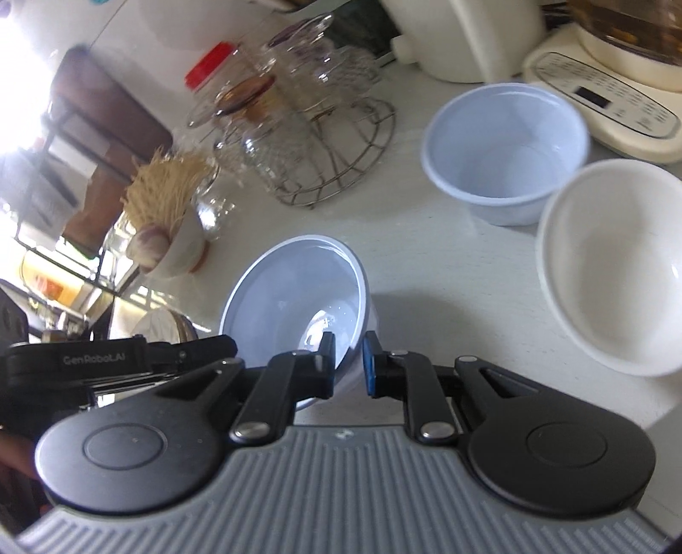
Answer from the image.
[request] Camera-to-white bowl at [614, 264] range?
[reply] About 14.5 cm.
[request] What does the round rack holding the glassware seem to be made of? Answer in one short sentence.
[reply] It seems to be made of metal wire.
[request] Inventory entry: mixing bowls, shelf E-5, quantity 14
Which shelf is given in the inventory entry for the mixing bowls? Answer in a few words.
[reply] Shelf E-5
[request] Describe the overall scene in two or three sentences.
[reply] A black and grey gripper reaches over a pale kitchen counter, with its jaws at the rim of a tilted, light-coloured bowl. Other bowls sit to the right, near an appliance with a control panel. Glassware on a round wire rack and a container of root-like strands stand towards the back left.
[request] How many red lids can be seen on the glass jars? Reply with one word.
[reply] One
